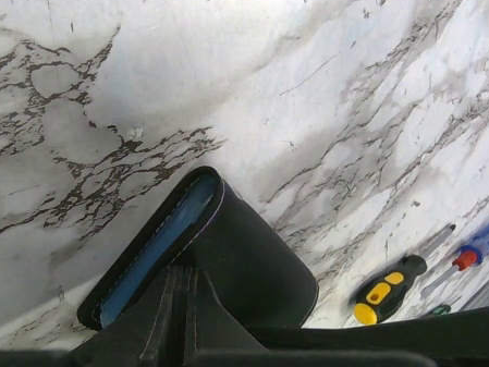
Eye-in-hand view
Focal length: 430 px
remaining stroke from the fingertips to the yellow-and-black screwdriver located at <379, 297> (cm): 7
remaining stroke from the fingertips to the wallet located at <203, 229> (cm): 1
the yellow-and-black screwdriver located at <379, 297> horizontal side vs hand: right
